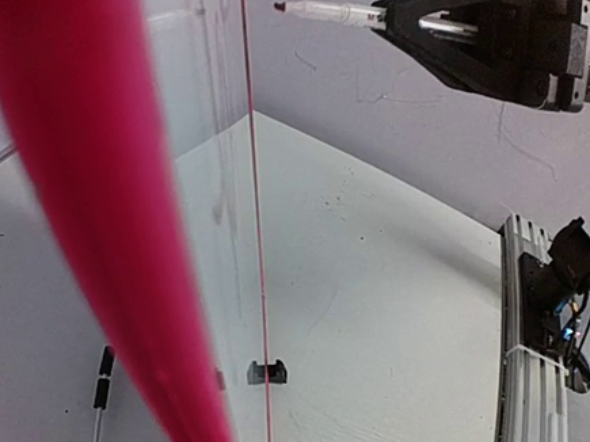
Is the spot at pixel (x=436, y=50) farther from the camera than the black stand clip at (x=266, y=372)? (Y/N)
N
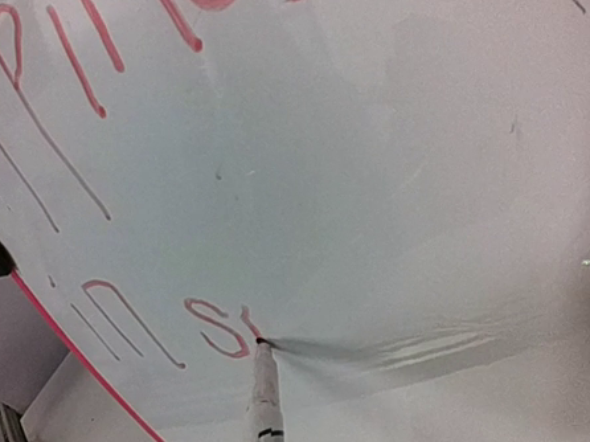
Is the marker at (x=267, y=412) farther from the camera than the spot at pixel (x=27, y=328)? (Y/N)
N
